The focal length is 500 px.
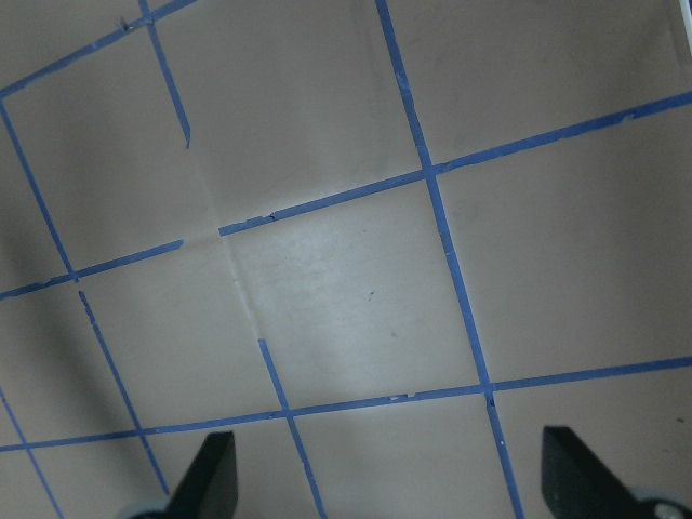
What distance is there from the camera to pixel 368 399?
0.593m

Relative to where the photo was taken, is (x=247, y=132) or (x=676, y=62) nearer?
(x=676, y=62)

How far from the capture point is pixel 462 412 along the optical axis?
1.850ft

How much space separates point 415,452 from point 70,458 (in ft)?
1.787

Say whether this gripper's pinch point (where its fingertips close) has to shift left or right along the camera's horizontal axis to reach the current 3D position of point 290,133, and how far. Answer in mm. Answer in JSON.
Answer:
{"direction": "left", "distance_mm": 72}

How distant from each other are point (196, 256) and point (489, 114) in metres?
0.365

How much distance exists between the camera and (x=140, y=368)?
0.677 meters

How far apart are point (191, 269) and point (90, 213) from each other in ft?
0.495

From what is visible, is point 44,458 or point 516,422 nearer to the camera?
point 516,422

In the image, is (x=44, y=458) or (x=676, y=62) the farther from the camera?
(x=44, y=458)

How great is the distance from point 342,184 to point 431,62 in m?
0.146

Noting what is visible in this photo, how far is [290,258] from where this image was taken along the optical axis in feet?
1.861

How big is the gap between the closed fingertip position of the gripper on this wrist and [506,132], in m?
0.380

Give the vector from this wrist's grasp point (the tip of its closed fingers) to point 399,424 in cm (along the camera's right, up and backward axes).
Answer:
(4.9, -13.4, -43.0)

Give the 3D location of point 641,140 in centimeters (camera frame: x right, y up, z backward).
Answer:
(25.7, 10.7, -43.8)

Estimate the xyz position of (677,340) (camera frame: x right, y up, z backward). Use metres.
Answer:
(0.315, -0.075, -0.478)

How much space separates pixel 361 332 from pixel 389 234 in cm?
12.1

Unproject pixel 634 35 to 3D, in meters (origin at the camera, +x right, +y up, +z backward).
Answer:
(0.239, 0.189, -0.417)

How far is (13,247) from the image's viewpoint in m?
0.678

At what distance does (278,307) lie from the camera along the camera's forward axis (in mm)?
590

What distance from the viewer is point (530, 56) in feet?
1.453

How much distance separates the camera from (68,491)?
79.9 centimetres

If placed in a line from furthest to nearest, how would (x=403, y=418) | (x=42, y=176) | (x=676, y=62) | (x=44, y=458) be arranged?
(x=44, y=458) > (x=42, y=176) > (x=403, y=418) > (x=676, y=62)

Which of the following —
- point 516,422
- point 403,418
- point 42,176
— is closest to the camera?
point 516,422

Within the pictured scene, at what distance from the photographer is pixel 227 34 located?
511mm

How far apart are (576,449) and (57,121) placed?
0.657m

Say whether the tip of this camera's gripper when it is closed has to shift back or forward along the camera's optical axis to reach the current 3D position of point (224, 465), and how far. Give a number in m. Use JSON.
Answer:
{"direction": "back", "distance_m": 0.028}
